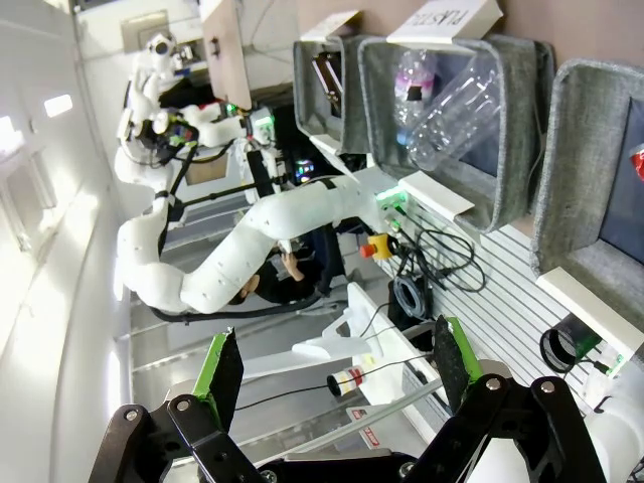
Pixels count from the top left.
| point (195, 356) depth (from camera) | 3.25 m |
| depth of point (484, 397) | 0.09 m |
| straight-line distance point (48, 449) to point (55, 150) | 2.67 m |
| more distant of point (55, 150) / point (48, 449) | point (55, 150) |
